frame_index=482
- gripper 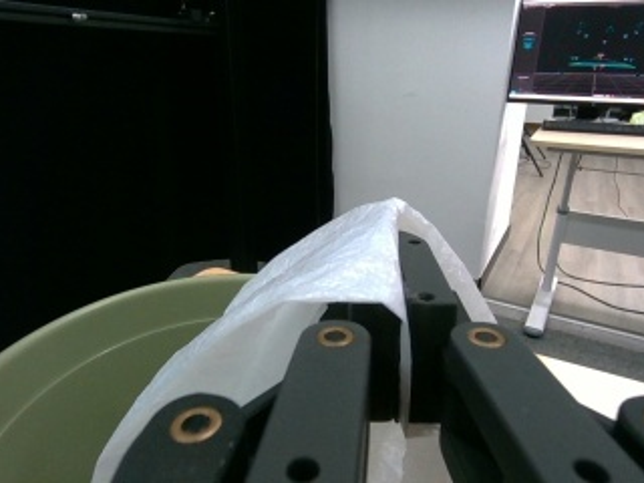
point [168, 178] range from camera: 1.55 m
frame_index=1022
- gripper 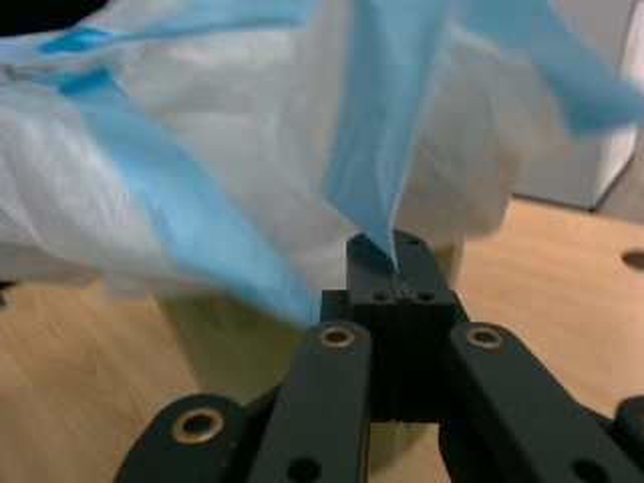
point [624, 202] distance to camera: 1.83 m
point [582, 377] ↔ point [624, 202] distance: 1.92 m
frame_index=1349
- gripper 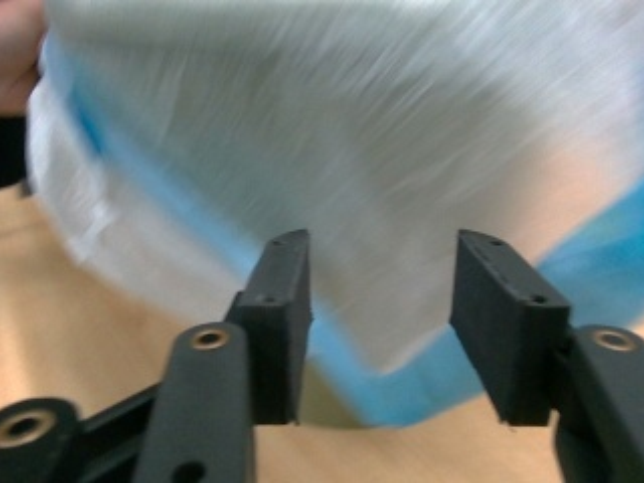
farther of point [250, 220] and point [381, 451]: point [381, 451]
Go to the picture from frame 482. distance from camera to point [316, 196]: 1.65 m
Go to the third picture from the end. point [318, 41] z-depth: 1.47 m
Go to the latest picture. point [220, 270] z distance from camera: 0.17 m
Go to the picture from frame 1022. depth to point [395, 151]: 0.11 m
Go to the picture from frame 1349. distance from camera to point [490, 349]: 0.08 m
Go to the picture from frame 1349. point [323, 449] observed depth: 0.21 m
